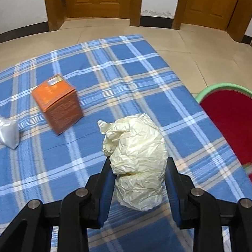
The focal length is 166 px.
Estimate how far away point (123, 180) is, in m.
0.099
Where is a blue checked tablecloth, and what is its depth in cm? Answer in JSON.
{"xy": [117, 70], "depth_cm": 26.3}
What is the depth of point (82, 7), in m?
1.503
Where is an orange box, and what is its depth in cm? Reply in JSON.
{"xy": [57, 105], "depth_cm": 16.0}
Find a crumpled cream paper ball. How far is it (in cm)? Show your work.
Pixel: (135, 140)
Opposite edges: (111, 167), (167, 157)
Apparent size = √((167 - 111)² + (167 - 157)²) = 57 px
Real size ≈ 3.6 cm
Distance = focal length × real size / apparent size = 166 × 3.6 / 57 = 10.5 cm
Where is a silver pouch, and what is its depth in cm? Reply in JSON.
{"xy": [2, 130], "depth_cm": 15.1}
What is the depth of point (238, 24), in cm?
157.4
